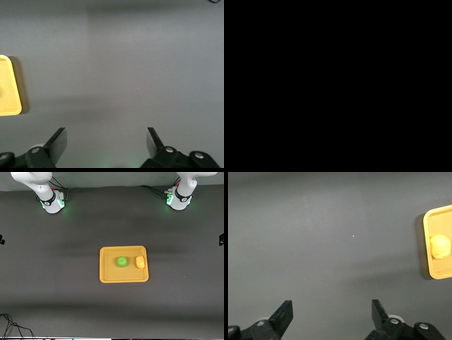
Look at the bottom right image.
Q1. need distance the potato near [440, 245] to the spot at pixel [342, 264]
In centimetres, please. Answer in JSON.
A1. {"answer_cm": 35.5}

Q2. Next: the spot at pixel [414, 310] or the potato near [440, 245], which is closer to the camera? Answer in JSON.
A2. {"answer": "potato near [440, 245]"}

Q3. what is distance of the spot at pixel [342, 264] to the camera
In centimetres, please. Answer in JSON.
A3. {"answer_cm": 54.6}

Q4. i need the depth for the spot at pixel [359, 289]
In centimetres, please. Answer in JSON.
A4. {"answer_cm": 56.2}

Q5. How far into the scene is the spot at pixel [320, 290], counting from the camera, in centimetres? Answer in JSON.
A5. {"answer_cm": 56.8}

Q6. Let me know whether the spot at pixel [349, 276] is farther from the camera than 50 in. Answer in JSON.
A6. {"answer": false}

